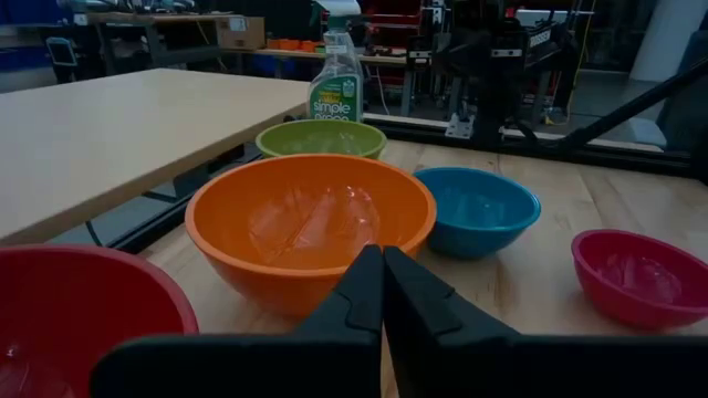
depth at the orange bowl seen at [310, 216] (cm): 42.6
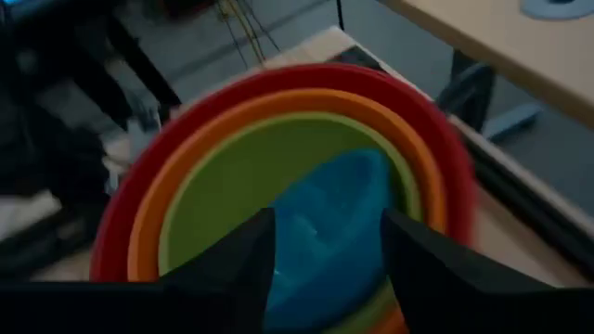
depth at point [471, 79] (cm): 30.3
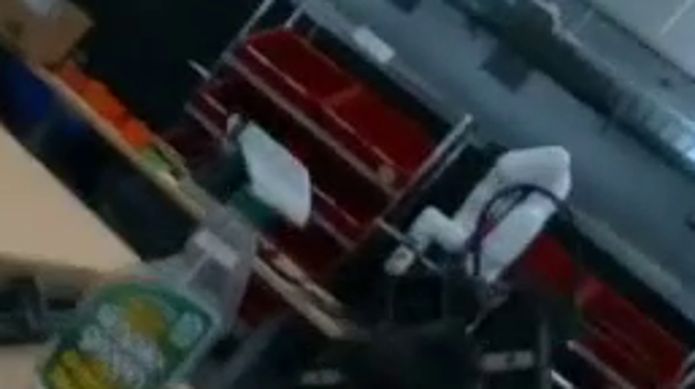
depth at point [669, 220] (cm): 510.9
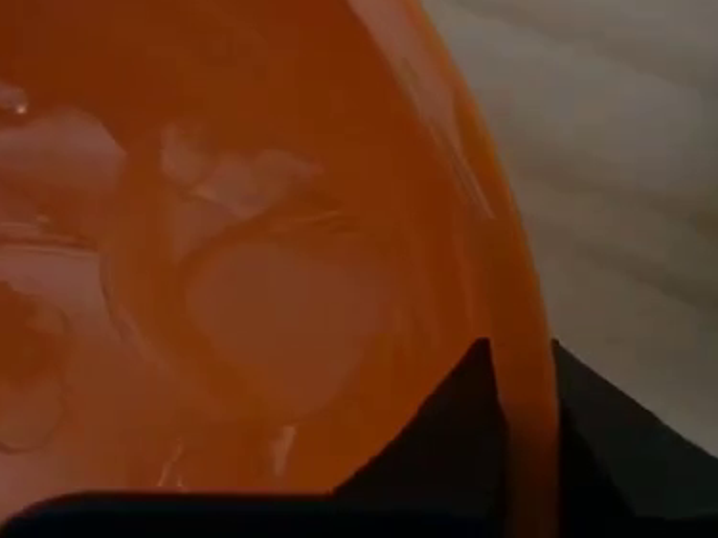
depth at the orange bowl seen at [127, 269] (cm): 15.9
